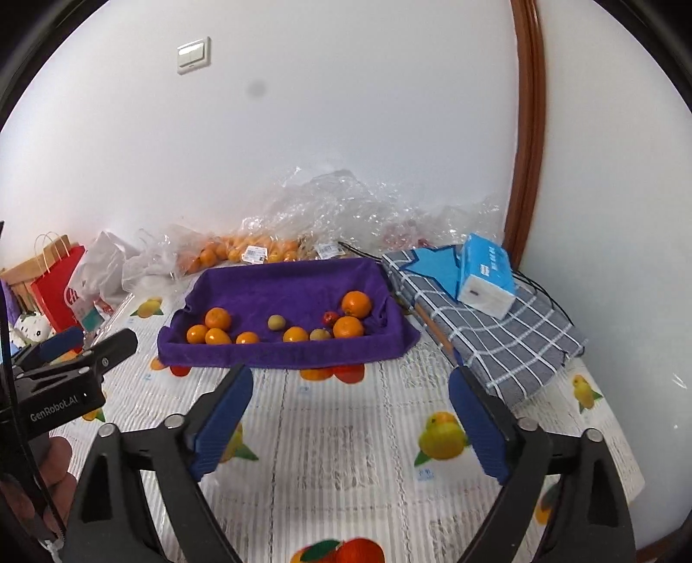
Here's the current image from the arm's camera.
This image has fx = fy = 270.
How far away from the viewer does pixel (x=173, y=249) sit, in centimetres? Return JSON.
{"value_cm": 41.2}
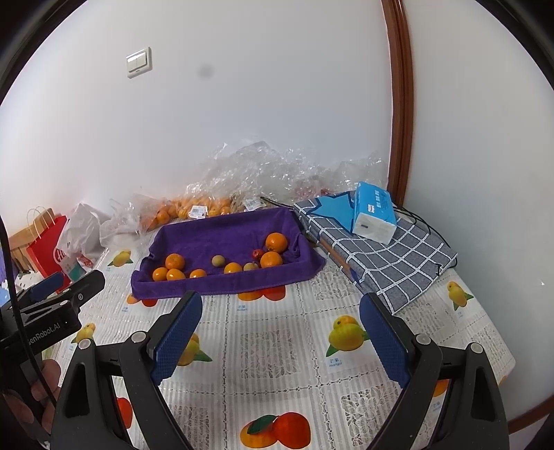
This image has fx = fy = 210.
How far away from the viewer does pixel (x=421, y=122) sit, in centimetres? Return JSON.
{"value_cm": 48.3}
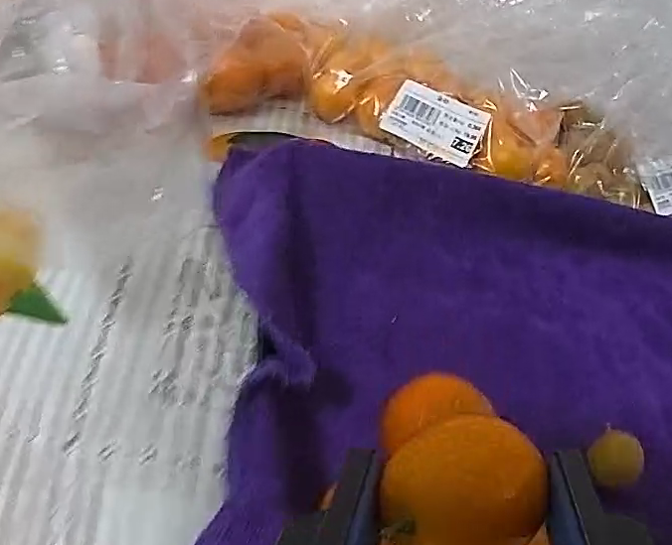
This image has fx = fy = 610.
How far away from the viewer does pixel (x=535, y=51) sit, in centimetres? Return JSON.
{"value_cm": 37.4}
